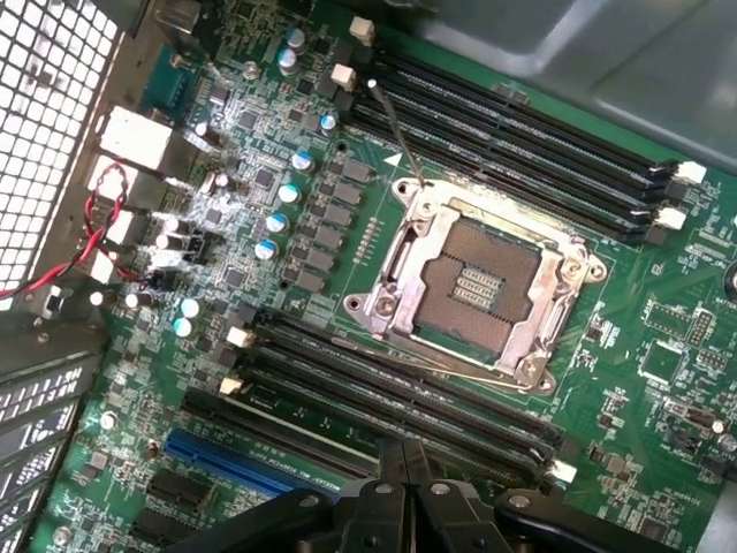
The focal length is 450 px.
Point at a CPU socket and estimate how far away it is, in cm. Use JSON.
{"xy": [475, 293], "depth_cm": 20.7}
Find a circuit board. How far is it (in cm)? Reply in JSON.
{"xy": [648, 336], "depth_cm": 20.7}
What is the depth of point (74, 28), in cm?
14.5
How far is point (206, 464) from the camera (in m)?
0.200
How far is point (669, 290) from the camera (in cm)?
20.6
